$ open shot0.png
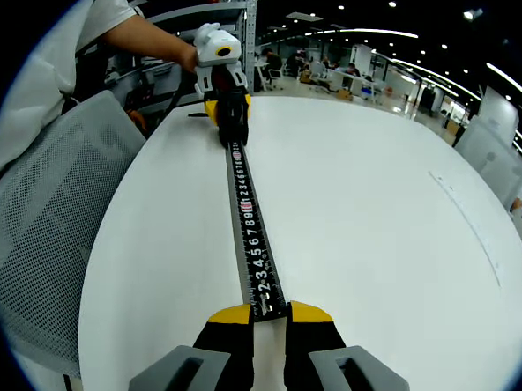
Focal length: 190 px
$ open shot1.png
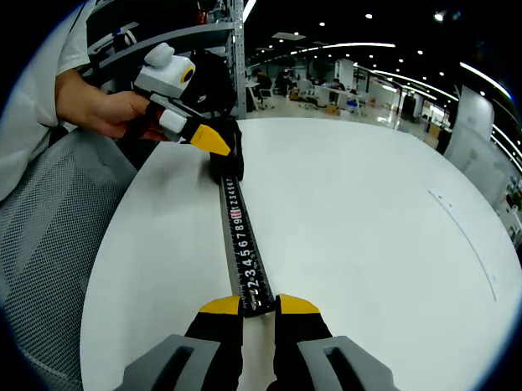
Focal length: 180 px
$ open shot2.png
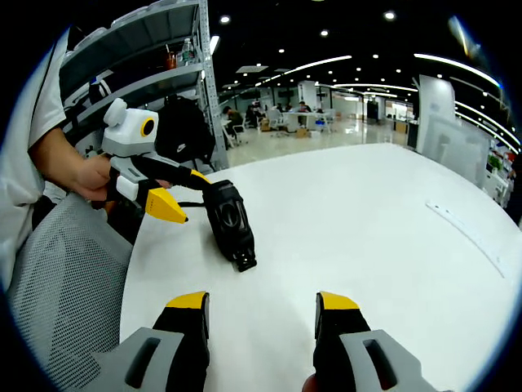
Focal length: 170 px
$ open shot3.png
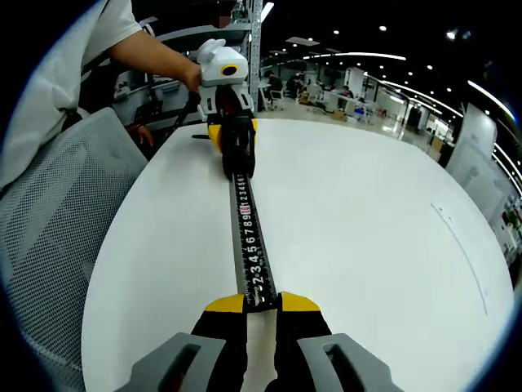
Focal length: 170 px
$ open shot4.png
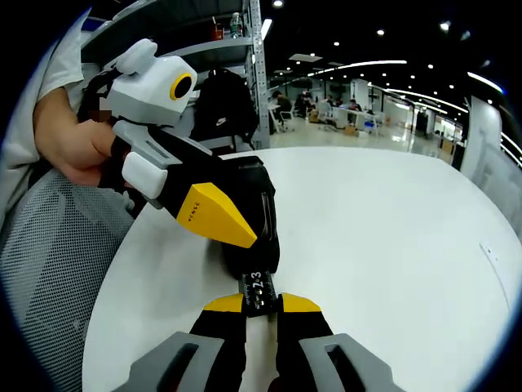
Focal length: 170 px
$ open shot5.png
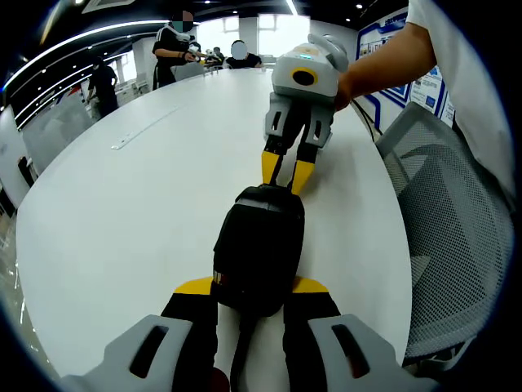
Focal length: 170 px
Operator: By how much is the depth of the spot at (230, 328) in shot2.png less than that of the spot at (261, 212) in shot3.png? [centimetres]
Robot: 6.2
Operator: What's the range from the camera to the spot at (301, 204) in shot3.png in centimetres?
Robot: 21.8
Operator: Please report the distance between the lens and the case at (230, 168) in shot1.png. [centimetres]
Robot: 24.2
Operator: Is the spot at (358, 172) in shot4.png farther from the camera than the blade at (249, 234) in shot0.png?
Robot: Yep
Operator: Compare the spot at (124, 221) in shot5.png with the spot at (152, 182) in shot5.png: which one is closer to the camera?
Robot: spot at (124, 221) in shot5.png
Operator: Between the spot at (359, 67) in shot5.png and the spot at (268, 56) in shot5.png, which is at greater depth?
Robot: spot at (268, 56) in shot5.png
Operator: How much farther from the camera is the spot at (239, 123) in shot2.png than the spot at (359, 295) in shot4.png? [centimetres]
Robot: 460.7
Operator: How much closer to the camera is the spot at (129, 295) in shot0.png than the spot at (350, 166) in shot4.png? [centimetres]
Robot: 23.6
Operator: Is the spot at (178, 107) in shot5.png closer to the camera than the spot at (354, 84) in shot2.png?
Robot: Yep
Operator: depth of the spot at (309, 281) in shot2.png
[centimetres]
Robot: 18.1
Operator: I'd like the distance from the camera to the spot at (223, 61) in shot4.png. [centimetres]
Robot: 91.3
